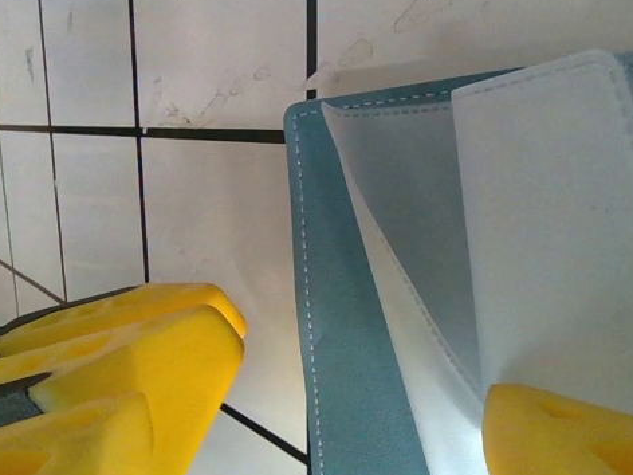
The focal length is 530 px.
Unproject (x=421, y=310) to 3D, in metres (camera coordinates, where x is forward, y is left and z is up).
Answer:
(0.114, -0.022, -0.015)

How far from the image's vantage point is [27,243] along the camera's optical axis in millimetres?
337

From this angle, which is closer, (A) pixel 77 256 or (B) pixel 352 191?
(B) pixel 352 191

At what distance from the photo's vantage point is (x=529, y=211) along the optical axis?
91 mm

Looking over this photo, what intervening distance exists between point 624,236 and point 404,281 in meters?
0.045

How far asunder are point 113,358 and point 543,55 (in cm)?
9.9

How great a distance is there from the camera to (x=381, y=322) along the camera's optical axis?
4.87 inches

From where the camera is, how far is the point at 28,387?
0.093 metres

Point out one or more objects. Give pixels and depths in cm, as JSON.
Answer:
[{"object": "cover", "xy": [337, 364], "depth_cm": 13.7}, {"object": "sleeves", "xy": [571, 258], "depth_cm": 8.8}]

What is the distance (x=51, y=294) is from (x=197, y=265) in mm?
171

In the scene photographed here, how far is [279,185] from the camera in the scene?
0.514 feet

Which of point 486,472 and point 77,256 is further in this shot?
point 77,256

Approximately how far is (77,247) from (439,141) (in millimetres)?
230

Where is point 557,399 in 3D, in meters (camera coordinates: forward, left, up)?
(0.082, -0.037, -0.025)

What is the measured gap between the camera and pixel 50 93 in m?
0.273

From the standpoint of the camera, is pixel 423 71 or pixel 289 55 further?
pixel 289 55

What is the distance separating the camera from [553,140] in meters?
0.086

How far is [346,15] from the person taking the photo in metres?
0.130
